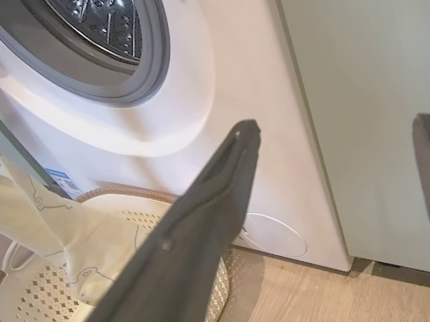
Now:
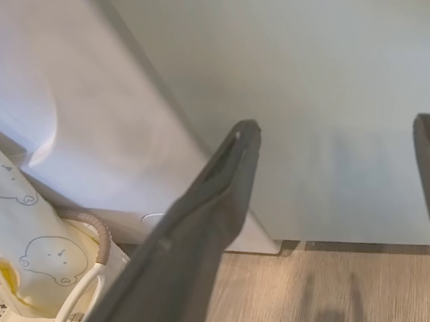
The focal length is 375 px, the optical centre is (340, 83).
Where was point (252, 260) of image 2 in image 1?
[321, 274]
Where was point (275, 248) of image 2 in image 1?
[347, 266]
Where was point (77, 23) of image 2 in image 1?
[256, 44]
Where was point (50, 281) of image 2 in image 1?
hidden
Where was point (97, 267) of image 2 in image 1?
hidden
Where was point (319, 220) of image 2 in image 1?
[397, 242]
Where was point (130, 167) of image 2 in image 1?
hidden
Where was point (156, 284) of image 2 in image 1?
on the gripper
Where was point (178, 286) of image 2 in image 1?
on the gripper
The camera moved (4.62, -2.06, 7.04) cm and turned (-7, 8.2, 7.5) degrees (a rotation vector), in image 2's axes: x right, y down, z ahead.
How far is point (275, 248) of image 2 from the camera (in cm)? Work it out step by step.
In image 1: (347, 266)
Lens distortion: small
With the camera's turn undone = (347, 266) rotated by (7, -8.2, -7.5) degrees = (314, 214)
Shift in x = 314 - 275 = 39 px
Pixels from centre = 314 - 340 = -26 px
Depth = (focal length * move right - pixels from centre * move ahead) / shift = (375 * 4.62 - (-26) * 7.04) / 39 = (1732.5 - (-183.04)) / 39 = 1915.54 / 39 = 49.1 cm
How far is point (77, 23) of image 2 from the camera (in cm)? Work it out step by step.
In image 1: (256, 44)
Lens distortion: too large to triangulate
Estimated depth: about 24.2 cm
